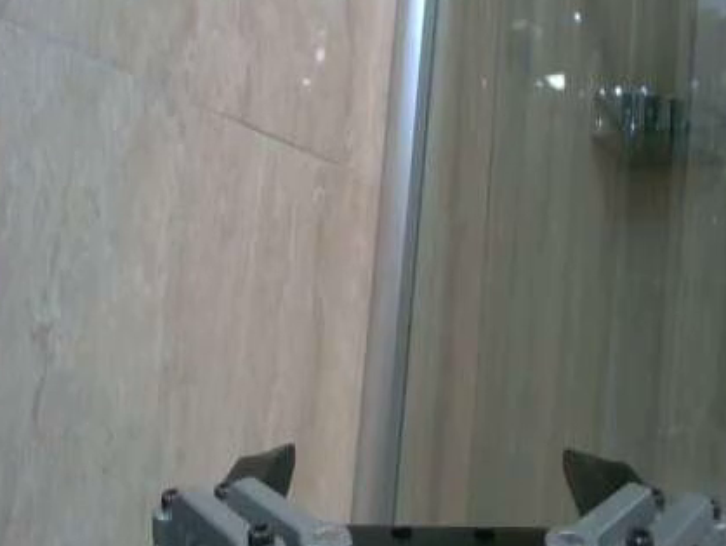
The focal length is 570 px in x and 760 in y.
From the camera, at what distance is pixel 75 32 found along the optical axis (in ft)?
1.404

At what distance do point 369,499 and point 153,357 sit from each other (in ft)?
0.923

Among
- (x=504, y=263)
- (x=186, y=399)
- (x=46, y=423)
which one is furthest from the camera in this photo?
(x=504, y=263)

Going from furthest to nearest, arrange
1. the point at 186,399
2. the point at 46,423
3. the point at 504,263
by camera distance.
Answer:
the point at 504,263, the point at 186,399, the point at 46,423

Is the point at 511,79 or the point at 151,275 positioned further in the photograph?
the point at 511,79

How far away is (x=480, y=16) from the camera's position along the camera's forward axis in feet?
2.152

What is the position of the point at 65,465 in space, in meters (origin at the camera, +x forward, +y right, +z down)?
(0.433, -0.221, 0.107)

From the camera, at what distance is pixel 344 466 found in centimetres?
64.9

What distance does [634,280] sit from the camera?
50.7cm

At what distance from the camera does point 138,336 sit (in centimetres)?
47.0

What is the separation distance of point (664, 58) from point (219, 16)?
413 mm

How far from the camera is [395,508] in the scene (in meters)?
0.639

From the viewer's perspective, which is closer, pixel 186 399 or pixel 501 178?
pixel 186 399

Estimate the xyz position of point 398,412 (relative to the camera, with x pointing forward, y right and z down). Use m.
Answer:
(0.646, 0.042, 0.120)

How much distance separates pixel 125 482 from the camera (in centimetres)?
46.7

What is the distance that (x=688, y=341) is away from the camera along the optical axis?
1.547 ft

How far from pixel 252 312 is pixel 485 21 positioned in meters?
0.366

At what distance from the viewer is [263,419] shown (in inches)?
22.18

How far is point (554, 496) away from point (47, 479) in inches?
17.05

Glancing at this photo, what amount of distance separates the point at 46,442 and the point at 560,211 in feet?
1.553

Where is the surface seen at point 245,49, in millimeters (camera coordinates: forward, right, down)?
(535, -109, -157)

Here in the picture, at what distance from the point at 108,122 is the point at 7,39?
7.4cm

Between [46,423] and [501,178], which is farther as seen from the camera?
[501,178]
